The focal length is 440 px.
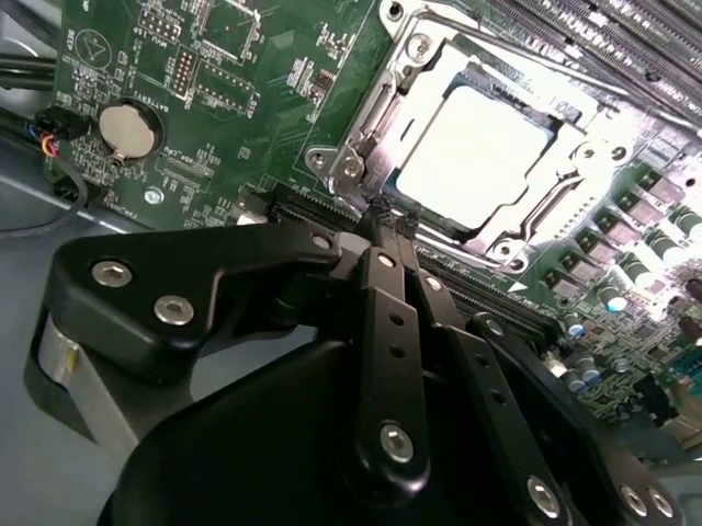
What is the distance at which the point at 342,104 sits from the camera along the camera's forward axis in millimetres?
153

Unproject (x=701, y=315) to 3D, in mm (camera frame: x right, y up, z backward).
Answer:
(158, -24, -192)

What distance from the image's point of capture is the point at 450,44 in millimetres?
135

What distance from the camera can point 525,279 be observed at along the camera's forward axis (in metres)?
0.188

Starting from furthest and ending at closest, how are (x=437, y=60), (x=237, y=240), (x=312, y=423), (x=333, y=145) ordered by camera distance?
1. (x=333, y=145)
2. (x=437, y=60)
3. (x=237, y=240)
4. (x=312, y=423)

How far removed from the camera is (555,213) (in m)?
0.167

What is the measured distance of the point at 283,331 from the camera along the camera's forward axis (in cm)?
11.0

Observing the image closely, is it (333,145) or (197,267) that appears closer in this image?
(197,267)

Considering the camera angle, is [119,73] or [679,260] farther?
[679,260]

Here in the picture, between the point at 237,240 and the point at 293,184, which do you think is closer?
the point at 237,240

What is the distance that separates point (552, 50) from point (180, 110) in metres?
0.128

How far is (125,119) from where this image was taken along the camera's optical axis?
0.154 meters

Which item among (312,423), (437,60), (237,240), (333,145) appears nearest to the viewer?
(312,423)

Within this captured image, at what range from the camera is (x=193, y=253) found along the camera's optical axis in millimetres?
86

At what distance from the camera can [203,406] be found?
64mm

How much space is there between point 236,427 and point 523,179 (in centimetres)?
13.5

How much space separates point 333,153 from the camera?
0.161 m

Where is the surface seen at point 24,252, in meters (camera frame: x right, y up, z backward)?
(-0.113, 0.003, -0.150)

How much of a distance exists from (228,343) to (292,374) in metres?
0.027

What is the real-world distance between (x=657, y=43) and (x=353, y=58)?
95 mm

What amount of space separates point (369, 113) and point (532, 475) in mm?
118

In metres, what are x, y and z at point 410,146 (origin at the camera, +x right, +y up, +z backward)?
(0.022, 0.040, -0.152)
